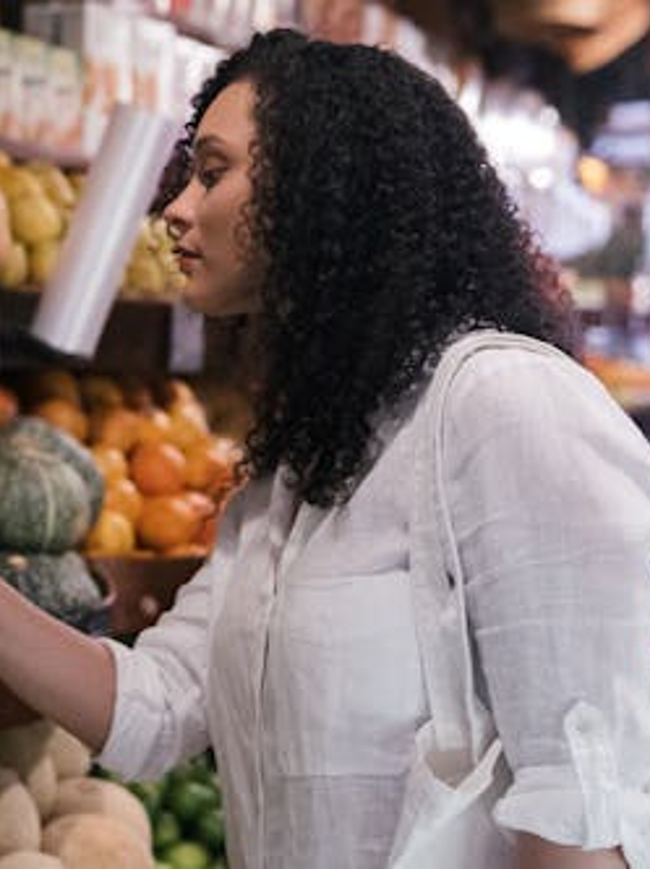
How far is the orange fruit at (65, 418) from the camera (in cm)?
376.2
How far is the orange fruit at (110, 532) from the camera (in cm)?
352.1
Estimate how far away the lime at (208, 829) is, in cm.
349.2
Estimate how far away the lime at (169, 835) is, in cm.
345.1
